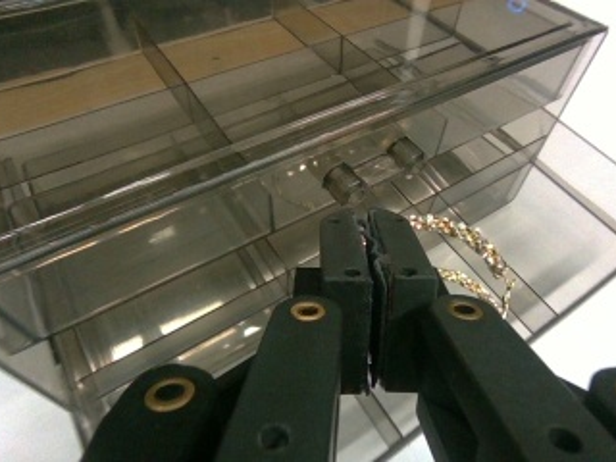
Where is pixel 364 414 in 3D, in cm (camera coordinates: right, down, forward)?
(2.3, 7.5, 16.9)

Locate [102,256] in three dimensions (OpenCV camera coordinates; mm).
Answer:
(-50, 6, 104)

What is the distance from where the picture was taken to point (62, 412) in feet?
0.558

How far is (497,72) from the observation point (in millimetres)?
140

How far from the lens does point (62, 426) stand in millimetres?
167

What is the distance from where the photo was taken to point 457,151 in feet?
0.543

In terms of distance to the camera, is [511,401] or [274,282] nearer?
[511,401]

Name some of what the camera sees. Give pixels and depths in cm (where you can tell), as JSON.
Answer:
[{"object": "gold chain", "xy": [466, 249]}, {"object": "small round knob", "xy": [345, 181], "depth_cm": 13.1}, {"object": "open drawer", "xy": [586, 201], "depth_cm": 23.6}]

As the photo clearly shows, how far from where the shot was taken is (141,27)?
19.7 cm

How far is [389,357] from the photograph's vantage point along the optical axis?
8.2 cm

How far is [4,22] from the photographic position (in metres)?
0.173

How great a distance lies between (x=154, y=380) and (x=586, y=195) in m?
0.267

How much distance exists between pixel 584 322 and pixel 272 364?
0.634 feet

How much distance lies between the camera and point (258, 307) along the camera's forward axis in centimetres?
19.7

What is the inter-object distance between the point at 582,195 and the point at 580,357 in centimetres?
10.2

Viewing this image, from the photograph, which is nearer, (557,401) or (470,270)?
(557,401)

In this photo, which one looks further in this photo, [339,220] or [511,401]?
[339,220]

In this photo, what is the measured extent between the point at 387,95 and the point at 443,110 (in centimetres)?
2.3
